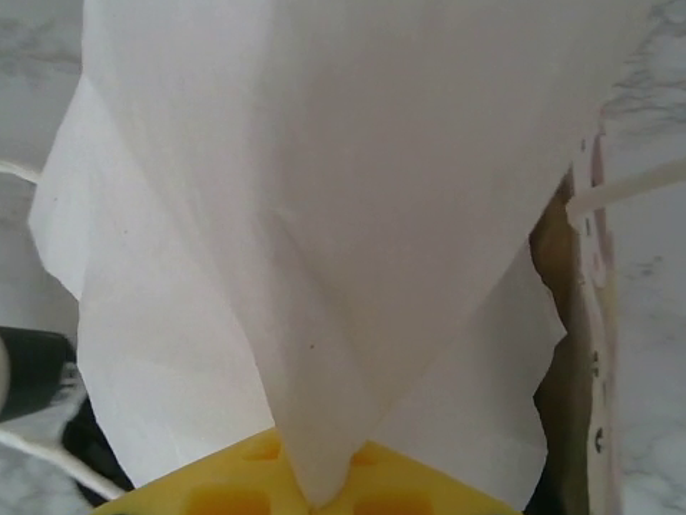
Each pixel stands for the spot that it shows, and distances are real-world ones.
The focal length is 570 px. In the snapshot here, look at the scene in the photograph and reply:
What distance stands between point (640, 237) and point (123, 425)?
13.52 inches

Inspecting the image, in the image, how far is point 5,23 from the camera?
0.564 meters

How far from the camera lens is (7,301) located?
52.1cm

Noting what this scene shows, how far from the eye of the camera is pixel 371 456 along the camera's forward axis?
8.0 cm

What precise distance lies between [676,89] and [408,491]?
38.6 centimetres

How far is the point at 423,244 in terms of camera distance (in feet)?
0.249

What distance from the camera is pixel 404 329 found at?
0.246 ft

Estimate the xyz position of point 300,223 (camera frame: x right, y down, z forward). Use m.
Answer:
(-0.005, -0.004, 0.069)

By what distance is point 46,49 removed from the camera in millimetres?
541

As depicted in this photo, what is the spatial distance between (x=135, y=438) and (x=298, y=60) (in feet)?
0.301

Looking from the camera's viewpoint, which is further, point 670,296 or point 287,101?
point 670,296

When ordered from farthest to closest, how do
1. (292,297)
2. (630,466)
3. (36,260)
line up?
(36,260), (630,466), (292,297)

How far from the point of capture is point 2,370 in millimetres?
389

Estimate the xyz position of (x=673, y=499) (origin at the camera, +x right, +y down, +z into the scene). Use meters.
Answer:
(0.195, 0.143, 0.348)

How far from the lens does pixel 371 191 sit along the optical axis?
72 mm

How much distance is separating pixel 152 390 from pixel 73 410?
0.431 meters

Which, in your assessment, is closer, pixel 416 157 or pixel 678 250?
pixel 416 157

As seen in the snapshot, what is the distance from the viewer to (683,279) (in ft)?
1.172

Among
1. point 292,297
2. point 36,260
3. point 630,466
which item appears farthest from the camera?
point 36,260

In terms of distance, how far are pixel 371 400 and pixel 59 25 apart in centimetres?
60.3

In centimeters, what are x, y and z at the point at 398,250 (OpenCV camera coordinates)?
(0.7, -0.1, 7.4)

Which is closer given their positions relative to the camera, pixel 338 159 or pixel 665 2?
pixel 338 159

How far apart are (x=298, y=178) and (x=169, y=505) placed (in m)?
0.042
